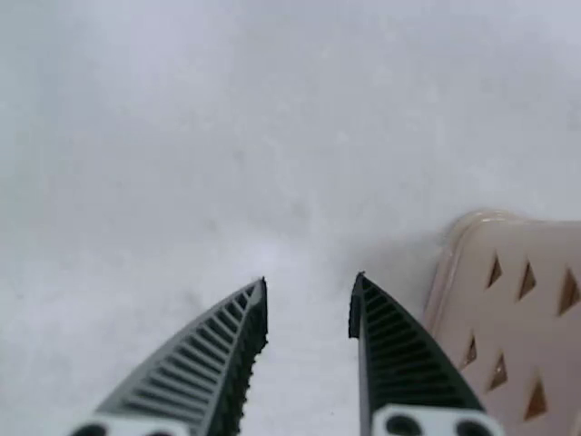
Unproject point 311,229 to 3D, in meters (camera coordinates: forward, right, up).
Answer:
(0.151, 0.008, -0.004)

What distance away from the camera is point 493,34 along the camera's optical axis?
15.4 centimetres

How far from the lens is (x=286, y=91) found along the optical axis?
0.15m

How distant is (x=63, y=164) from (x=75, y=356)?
67 mm

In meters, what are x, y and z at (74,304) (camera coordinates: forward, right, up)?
(0.145, -0.076, -0.030)

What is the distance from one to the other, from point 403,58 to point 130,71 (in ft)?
0.32

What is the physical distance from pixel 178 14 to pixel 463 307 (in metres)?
0.14

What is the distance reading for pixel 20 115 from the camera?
0.465 feet

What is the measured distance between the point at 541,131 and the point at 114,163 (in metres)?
0.16

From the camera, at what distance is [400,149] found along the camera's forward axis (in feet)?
0.50

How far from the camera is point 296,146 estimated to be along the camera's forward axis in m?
0.15

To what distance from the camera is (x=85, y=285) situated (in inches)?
5.72

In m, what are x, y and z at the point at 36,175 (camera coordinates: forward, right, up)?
(0.143, -0.088, 0.015)

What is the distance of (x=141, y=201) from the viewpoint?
14.6 centimetres

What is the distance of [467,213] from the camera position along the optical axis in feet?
0.51

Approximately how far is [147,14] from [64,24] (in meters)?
0.03

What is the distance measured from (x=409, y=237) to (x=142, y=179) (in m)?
0.10

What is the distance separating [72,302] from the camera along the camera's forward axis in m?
0.14
